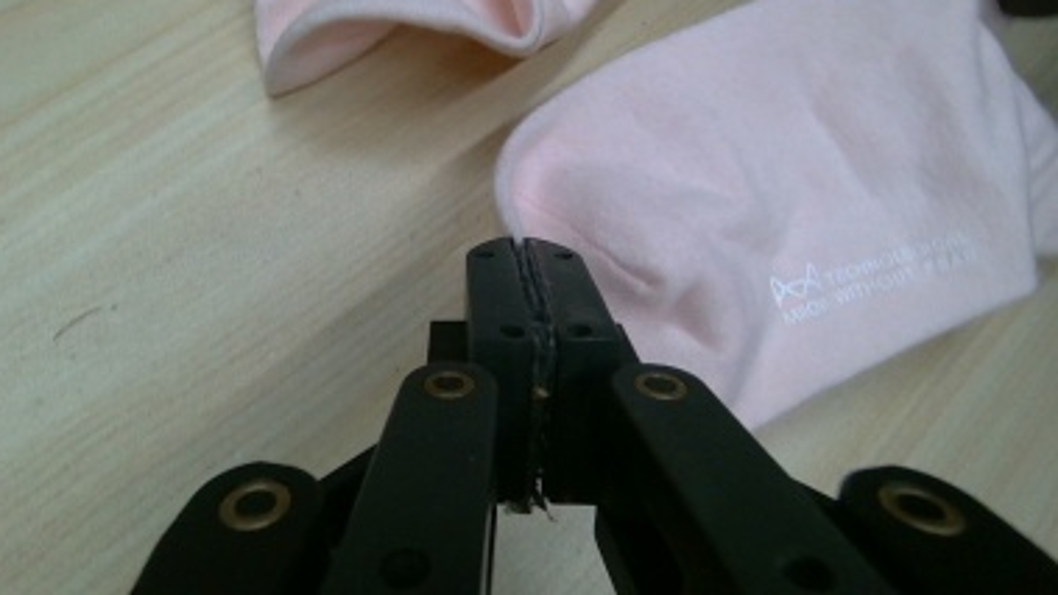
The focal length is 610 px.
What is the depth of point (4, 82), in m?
0.130
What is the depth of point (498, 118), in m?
0.150
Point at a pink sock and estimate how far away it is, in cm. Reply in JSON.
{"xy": [788, 174], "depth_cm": 12.3}
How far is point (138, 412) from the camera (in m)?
0.115
